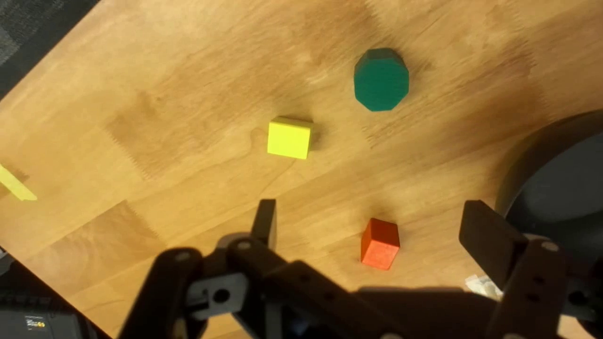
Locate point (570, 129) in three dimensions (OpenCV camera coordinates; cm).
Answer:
(18.1, -2.8, 23.4)

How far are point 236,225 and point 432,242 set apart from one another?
20.6 cm

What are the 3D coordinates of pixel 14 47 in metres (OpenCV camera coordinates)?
(-0.970, -0.417, 1.165)

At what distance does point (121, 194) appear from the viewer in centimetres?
38.4

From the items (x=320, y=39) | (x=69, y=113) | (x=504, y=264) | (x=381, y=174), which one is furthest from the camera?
(x=69, y=113)

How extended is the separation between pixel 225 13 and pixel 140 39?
81mm

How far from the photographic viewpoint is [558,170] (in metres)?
0.288

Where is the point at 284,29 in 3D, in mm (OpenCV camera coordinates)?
(-14, -112, 271)

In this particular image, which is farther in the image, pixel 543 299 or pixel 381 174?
pixel 381 174

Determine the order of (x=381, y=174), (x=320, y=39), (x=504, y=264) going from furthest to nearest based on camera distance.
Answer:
(x=381, y=174), (x=320, y=39), (x=504, y=264)

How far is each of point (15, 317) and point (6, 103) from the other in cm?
149.8

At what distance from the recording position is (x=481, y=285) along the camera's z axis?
0.363 metres

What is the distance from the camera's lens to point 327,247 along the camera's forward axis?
37.3cm

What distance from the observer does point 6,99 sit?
34.7 centimetres

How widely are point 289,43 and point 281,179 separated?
128mm

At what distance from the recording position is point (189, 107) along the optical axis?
1.042 feet

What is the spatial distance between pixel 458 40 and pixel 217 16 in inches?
7.29

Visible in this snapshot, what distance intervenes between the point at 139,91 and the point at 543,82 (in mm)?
336

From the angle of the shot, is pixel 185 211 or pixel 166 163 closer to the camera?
pixel 166 163

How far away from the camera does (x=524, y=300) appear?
8.3 centimetres

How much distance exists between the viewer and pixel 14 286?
149.4 cm

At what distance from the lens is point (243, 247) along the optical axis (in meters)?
0.113

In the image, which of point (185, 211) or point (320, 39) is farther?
point (185, 211)
